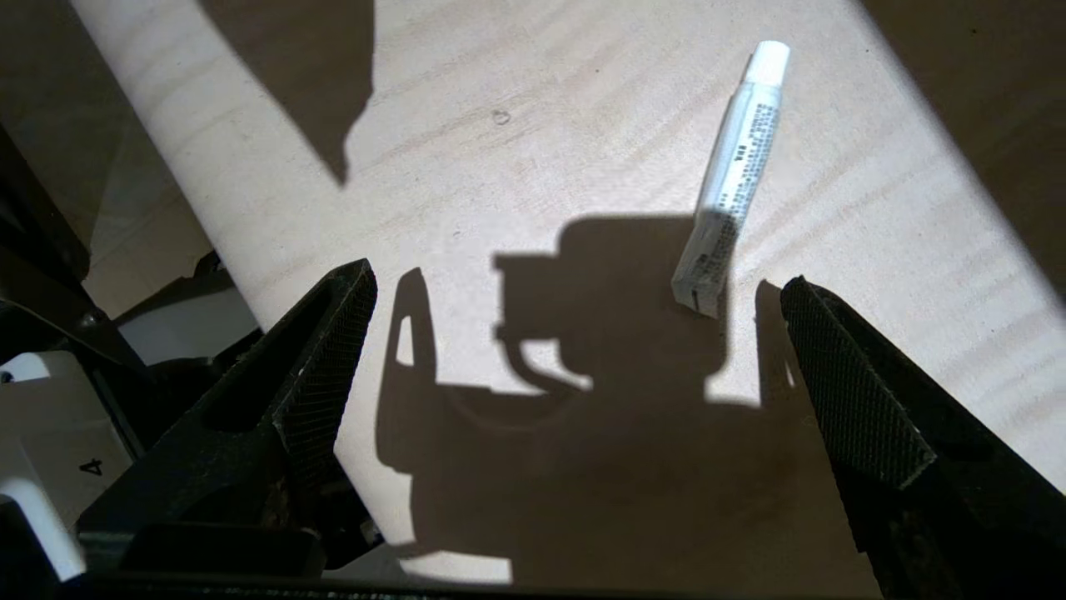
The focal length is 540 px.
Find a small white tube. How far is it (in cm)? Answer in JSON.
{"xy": [745, 136], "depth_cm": 13.9}
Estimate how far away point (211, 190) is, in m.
0.17
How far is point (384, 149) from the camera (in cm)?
16.0
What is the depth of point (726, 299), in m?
0.15
